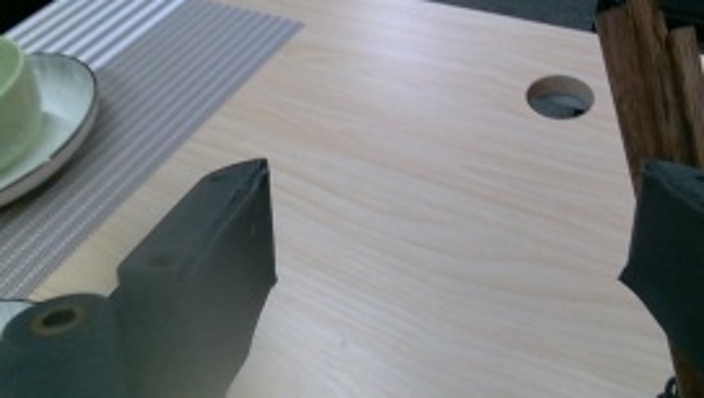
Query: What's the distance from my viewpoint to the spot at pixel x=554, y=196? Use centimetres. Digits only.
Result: 35.3
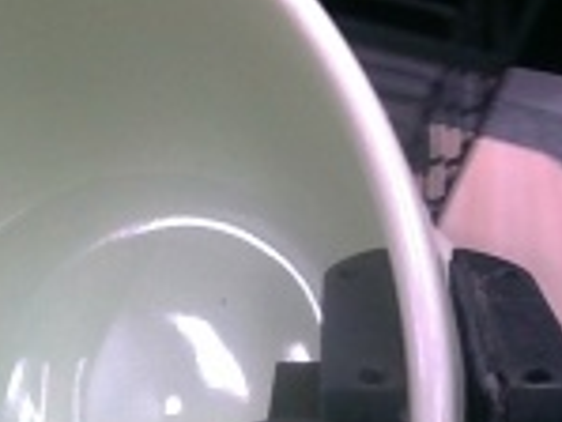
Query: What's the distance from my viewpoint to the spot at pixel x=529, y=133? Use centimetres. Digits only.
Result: 147.0
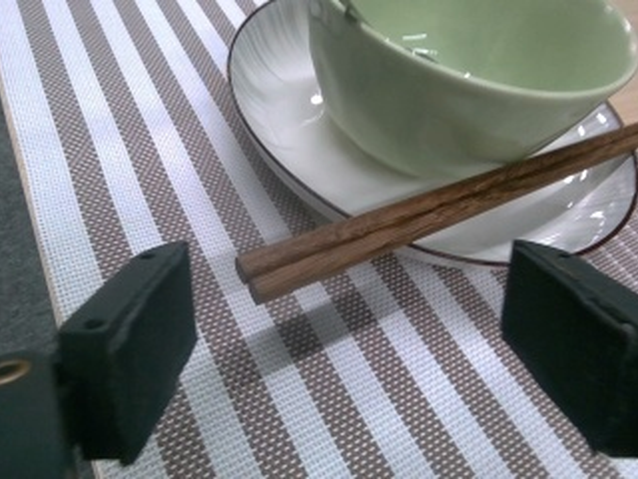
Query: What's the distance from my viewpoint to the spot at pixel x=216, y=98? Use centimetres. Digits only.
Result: 20.5
